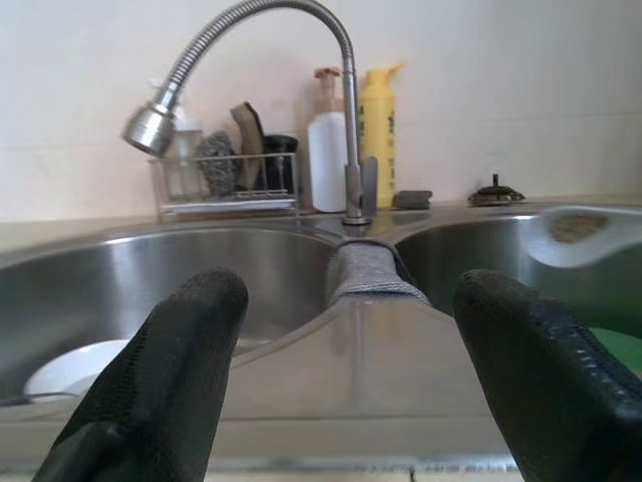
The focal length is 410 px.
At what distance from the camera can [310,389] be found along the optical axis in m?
0.185

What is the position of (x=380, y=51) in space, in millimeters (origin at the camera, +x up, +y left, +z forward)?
(262, -79, 566)

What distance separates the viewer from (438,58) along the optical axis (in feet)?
1.857

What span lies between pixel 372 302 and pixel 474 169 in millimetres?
402

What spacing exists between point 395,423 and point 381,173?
1.487 feet

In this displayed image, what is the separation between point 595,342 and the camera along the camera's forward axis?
65 millimetres

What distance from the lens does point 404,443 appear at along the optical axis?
143 millimetres

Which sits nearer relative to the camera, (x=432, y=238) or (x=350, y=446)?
(x=350, y=446)

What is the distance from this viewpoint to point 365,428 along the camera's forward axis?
0.153 meters

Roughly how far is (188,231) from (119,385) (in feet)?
1.662

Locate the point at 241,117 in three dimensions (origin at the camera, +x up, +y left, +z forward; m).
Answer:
(0.159, 0.108, 0.531)

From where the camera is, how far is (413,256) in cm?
46.9

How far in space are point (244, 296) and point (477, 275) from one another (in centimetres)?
5.8

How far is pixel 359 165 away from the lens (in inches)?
19.71

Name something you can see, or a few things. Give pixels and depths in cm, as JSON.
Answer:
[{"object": "tap", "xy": [235, 15], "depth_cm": 39.9}]

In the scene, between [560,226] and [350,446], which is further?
[560,226]

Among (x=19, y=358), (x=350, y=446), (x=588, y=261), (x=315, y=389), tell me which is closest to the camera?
(x=350, y=446)

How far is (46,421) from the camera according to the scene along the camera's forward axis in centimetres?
16.9
